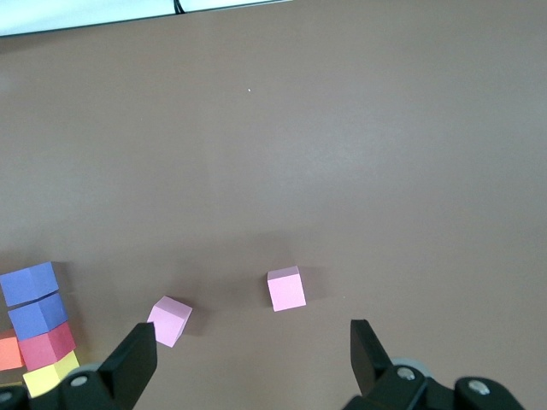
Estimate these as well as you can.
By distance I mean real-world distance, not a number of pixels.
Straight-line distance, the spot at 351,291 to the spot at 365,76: 43 cm.
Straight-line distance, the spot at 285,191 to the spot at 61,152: 46 cm.
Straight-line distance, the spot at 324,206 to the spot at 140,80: 44 cm.
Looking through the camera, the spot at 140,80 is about 65 cm away.
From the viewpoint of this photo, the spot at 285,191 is 66 cm away.
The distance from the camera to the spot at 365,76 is 64 cm.
